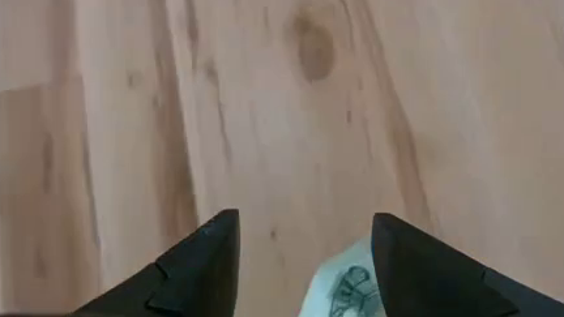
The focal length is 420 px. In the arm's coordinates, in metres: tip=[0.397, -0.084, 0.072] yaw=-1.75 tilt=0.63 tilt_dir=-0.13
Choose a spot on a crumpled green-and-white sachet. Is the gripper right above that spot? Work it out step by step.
Crumpled green-and-white sachet: pixel (342, 311)
Spot straight below the gripper: (305, 254)
Offset right in the picture: about 0.014 m
Offset up in the picture: about -0.024 m
Picture right, in the arm's axes = (cos(yaw), sin(yaw)) = (cos(-1.75), sin(-1.75)) = (-0.178, -0.984)
Picture up, in the arm's axes = (-sin(yaw), cos(yaw)) = (0.984, -0.178)
Move = offset right * picture right + offset up * picture up = 0.014 * (-0.178, -0.984) + (-0.024) * (0.984, -0.178) = (-0.026, -0.010) m
Target = tip + move = (0.397, -0.084) + (-0.026, -0.010) = (0.371, -0.094) m
Distance to move = sqrt((-0.026)^2 + (-0.010)^2) = 0.028 m
Lined up (within 0.02 m)? 0.028 >= 0.02, so no
